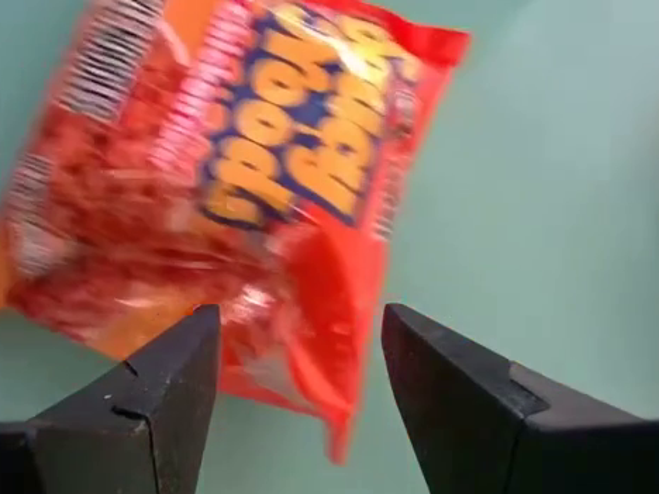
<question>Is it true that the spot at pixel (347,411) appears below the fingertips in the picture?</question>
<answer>Yes</answer>
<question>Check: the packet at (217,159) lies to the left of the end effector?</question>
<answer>Yes</answer>
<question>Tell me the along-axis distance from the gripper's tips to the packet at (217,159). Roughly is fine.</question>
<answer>Approx. 2 cm</answer>
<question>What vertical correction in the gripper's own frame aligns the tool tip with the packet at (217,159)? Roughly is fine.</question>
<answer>Up 4 cm</answer>
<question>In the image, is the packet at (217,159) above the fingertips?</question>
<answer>Yes</answer>
